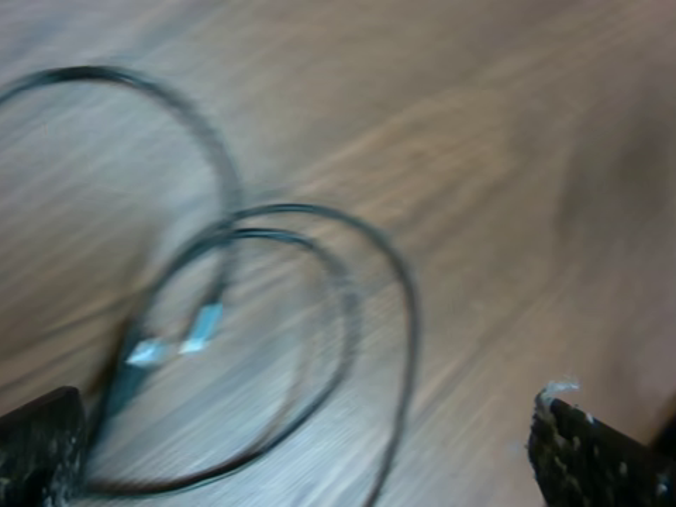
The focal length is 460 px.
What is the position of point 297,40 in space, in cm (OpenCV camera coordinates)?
(-2.3, -11.9, 25.4)

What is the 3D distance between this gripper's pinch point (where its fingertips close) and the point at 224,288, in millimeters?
162

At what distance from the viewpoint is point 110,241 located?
220 mm

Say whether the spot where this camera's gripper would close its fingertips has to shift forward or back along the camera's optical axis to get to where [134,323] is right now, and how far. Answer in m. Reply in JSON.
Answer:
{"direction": "forward", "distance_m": 0.133}

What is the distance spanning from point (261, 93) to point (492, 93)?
0.536ft

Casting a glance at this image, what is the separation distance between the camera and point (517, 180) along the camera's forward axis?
0.333 m

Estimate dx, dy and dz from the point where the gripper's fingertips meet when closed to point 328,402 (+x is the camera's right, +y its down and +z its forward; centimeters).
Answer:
(0.0, 5.7, 18.5)

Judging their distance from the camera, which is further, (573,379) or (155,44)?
(573,379)

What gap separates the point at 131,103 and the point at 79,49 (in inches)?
1.26

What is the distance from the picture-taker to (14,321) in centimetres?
20.4

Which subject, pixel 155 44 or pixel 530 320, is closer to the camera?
pixel 155 44

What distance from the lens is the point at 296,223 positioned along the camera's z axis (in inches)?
10.30

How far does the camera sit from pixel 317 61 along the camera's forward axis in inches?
10.24

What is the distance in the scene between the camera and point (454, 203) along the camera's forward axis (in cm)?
31.0

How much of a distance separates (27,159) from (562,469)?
0.233m

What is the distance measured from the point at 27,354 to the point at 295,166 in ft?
0.539

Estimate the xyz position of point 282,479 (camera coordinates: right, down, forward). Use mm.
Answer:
(-33, 135, 270)

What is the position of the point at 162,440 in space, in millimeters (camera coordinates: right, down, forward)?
(-94, 99, 238)

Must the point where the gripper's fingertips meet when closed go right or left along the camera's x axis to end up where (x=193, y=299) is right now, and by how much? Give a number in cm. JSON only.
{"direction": "left", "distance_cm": 7.1}

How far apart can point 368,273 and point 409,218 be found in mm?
45

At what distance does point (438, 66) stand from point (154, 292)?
22.1 centimetres

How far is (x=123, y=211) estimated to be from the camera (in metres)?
0.221

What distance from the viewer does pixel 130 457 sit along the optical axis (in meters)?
0.231

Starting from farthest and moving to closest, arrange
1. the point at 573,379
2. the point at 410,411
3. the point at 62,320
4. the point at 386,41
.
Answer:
the point at 573,379 → the point at 410,411 → the point at 386,41 → the point at 62,320

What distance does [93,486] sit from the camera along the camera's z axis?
8.83 inches

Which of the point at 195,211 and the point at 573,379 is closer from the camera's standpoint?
the point at 195,211

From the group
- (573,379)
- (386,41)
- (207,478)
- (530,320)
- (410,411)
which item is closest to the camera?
(207,478)
